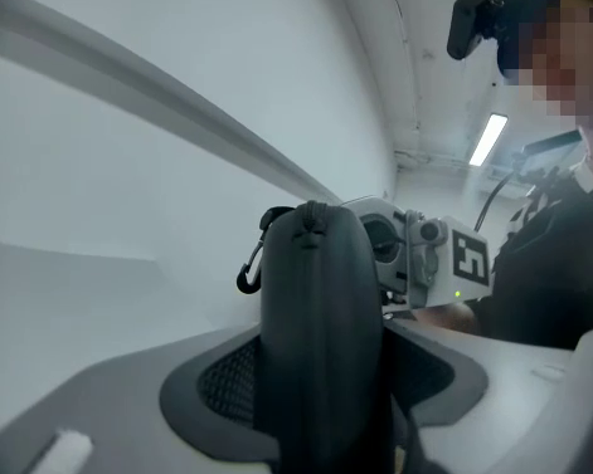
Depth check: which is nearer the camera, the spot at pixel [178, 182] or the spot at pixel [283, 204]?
The spot at pixel [178, 182]

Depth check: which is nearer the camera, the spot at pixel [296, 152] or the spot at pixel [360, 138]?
The spot at pixel [296, 152]

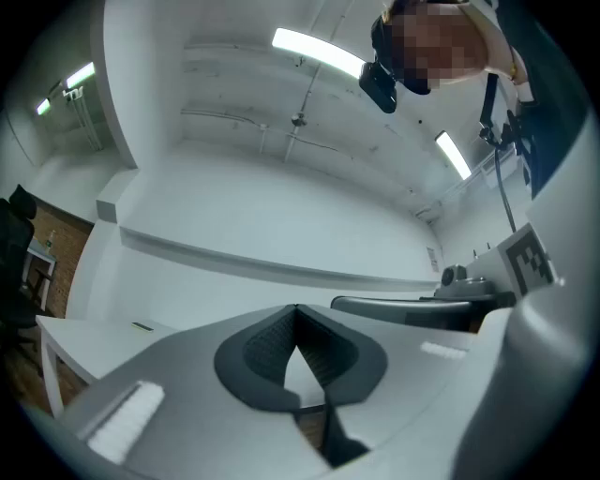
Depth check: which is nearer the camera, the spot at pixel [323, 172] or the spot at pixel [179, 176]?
The spot at pixel [179, 176]

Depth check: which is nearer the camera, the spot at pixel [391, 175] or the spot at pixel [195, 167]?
The spot at pixel [195, 167]

